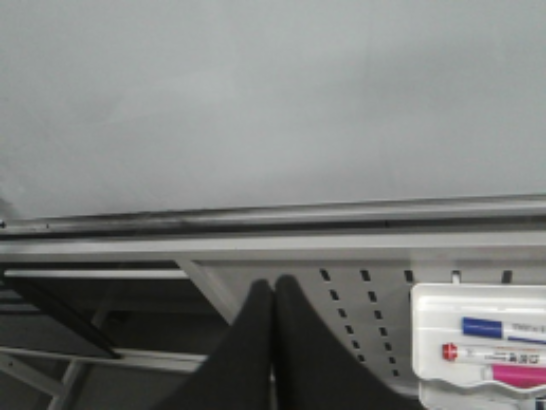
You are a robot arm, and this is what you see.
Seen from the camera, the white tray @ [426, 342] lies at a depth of 36.6 centimetres.
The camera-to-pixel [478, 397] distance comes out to 39.4 centimetres.
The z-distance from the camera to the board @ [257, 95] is 25.2 centimetres.
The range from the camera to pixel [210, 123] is 27.7 centimetres.
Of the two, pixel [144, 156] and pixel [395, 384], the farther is pixel [395, 384].
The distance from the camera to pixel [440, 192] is 28.7 centimetres.
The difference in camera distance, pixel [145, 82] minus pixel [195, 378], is 19.3 centimetres.
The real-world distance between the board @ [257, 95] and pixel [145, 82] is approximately 7.1 centimetres.
